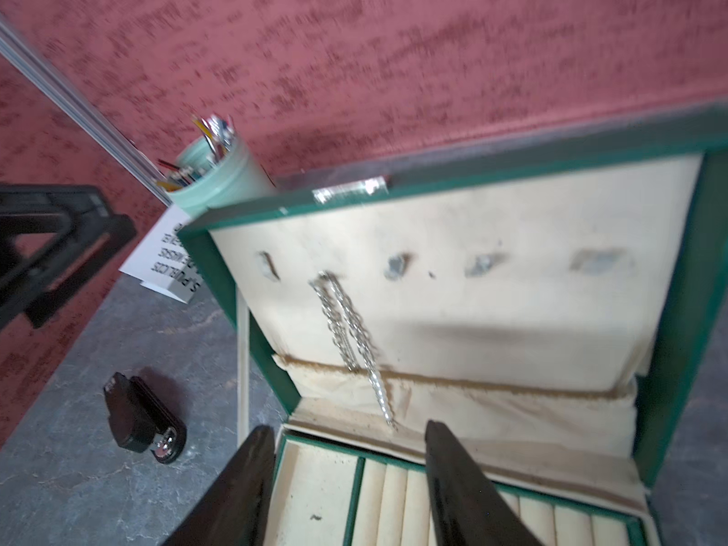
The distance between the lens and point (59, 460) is 387 millimeters.
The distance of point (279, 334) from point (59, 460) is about 431 millimeters.
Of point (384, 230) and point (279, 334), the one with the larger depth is point (279, 334).
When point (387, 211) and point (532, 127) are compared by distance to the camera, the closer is point (387, 211).
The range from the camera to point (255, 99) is 480 millimeters.
